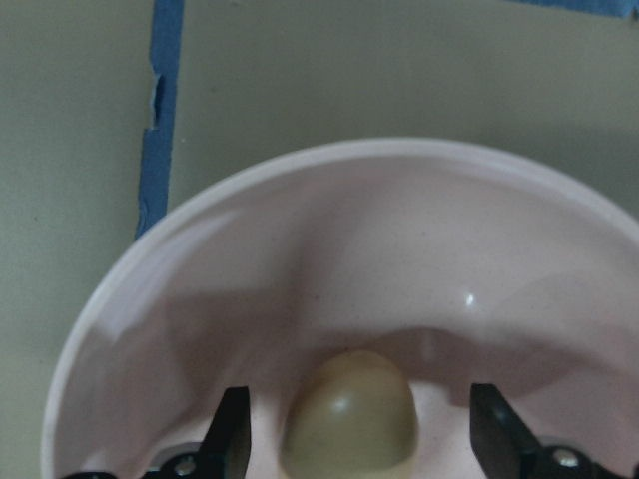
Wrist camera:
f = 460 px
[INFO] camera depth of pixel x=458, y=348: 162 mm
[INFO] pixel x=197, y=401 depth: 162 mm
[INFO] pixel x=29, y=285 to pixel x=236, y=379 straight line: 80 mm
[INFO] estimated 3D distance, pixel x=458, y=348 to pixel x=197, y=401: 93 mm
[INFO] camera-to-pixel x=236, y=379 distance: 163 mm
